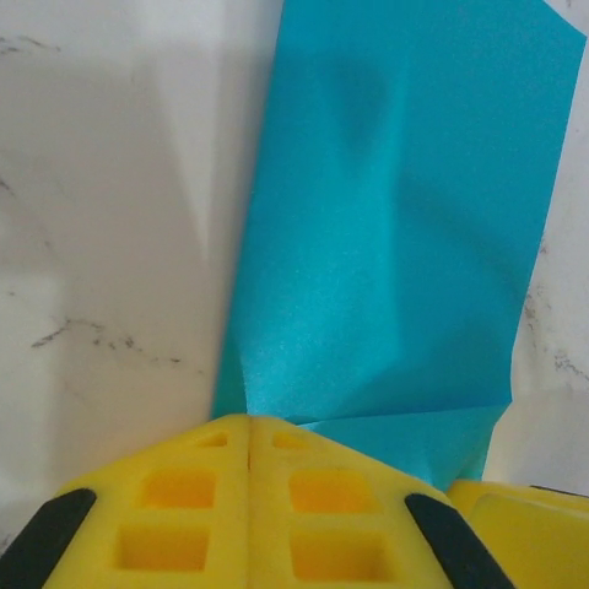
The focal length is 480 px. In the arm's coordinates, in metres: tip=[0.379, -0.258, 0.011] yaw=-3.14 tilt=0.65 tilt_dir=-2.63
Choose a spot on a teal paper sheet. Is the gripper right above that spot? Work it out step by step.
Teal paper sheet: pixel (416, 113)
Spot straight below the gripper: (249, 442)
Error right in the image ≈ 0.040 m
Error up in the image ≈ 0.065 m
Image right, in the arm's axes = (cos(yaw), sin(yaw)) = (cos(-3.14), sin(-3.14)) = (-1.000, -0.002)
Image up, in the arm's axes = (-sin(yaw), cos(yaw)) = (0.002, -1.000)
Move = error right * image right + error up * image up = 0.040 * (-1.000, -0.002) + 0.065 * (0.002, -1.000) = (-0.040, -0.065) m
Goal = tip + move = (0.379, -0.258) + (-0.040, -0.065) = (0.339, -0.323) m
Distance to move = sqrt((-0.040)^2 + (-0.065)^2) = 0.076 m
Lined up (within 0.02 m)? 0.076 >= 0.02, so no
